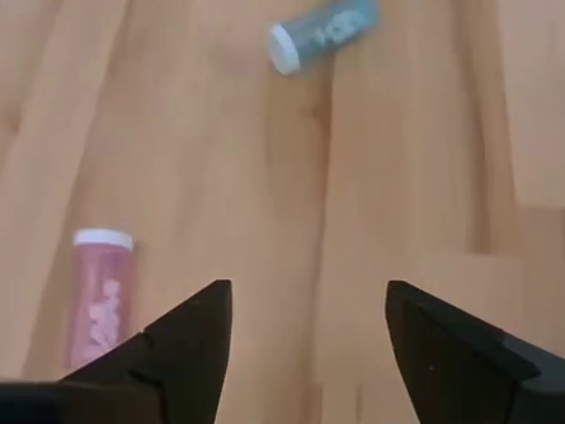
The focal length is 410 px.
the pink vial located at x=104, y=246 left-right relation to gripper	left
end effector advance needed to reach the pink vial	8.5 centimeters
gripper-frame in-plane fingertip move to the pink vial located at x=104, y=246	left: 9.4 centimeters, down: 2.4 centimeters
